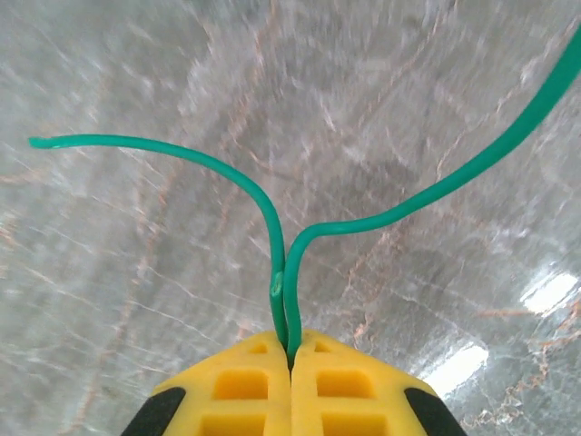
So how far away from us is the veined grey counter at 136,272 in this picture?
Answer: 144 mm
Of the spot at 554,286 and the spot at 119,334, which one is farther from the camera?
Answer: the spot at 119,334
Range to the spot at 479,332?
Answer: 118 mm
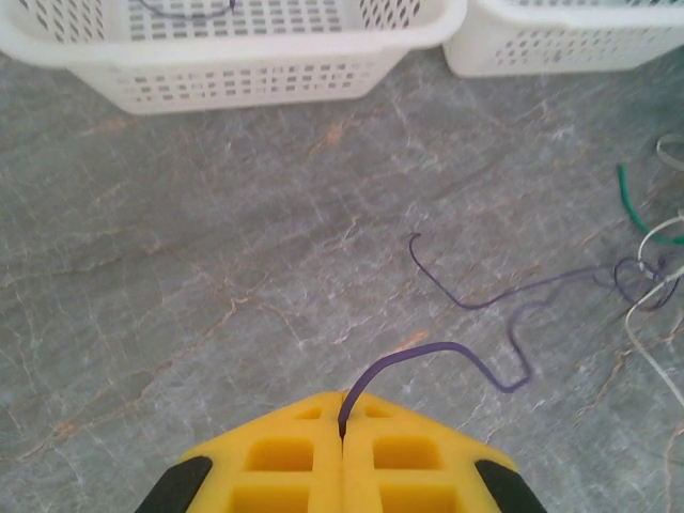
So how far away from us is the spot at 425,172 in this picture?
Answer: 335 mm
Of the spot at 153,432 and the spot at 127,171, which one is farther from the camera?
Answer: the spot at 127,171
Range to the spot at 274,126?
Answer: 327 mm
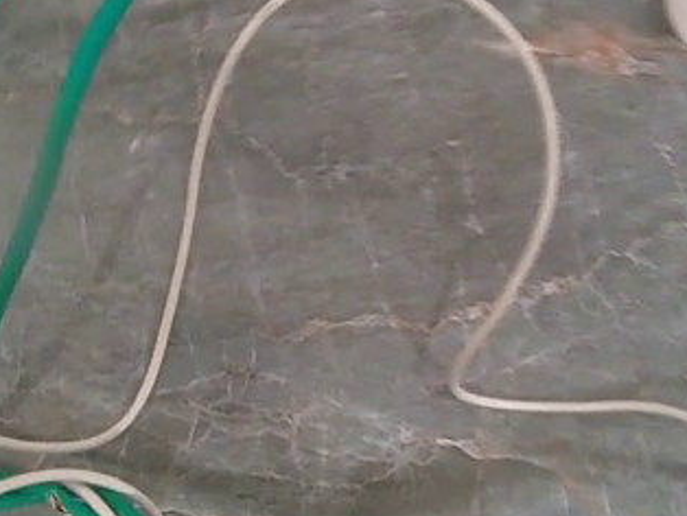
So how far away from us is the spot at 383,311 in this picture?
Answer: 161 mm
Range to the spot at 453,475?
Answer: 160 mm
